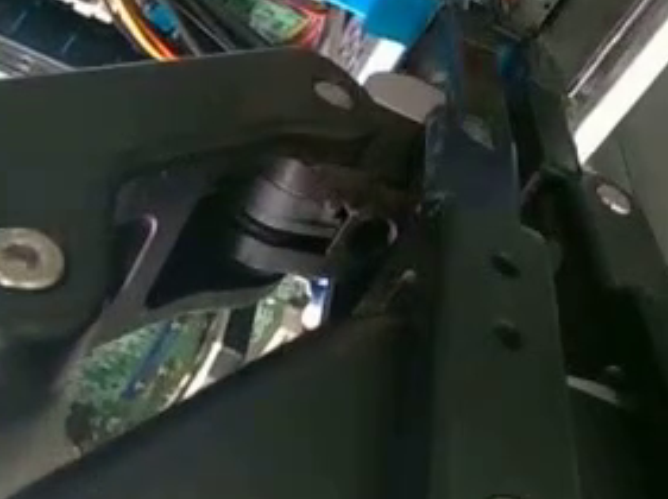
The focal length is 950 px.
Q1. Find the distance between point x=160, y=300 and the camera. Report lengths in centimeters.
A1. about 10.4 cm

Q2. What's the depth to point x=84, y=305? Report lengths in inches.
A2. about 2.9 in

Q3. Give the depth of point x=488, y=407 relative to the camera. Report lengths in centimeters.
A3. about 7.4 cm

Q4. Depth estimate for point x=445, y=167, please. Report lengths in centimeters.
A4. about 10.5 cm

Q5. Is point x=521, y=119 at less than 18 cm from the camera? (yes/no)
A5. yes

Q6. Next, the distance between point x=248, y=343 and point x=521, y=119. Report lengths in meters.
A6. about 0.209 m

